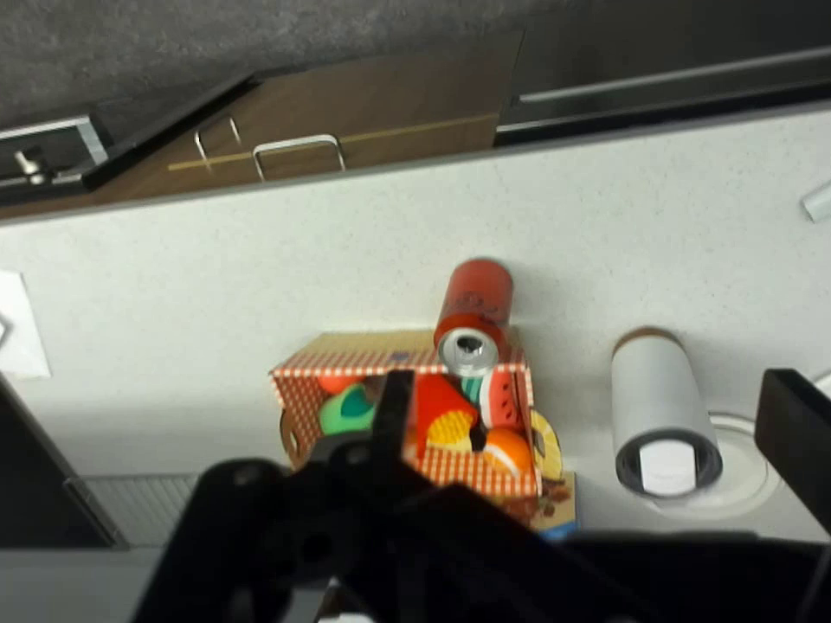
Operator: Give your best guess for how wide the tumbler is.
Robot: roughly 81 mm
Operator: What's the depth to the tumbler?
Robot: roughly 561 mm
